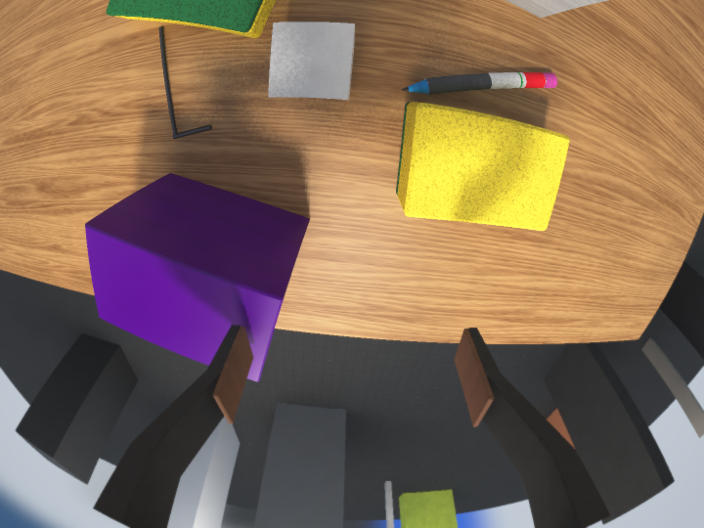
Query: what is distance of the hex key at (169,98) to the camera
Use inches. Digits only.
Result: 5.7
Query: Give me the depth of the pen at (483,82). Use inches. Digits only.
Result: 5.4
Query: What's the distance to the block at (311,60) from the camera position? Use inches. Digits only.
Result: 4.4
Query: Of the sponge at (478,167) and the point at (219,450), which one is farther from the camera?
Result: point at (219,450)
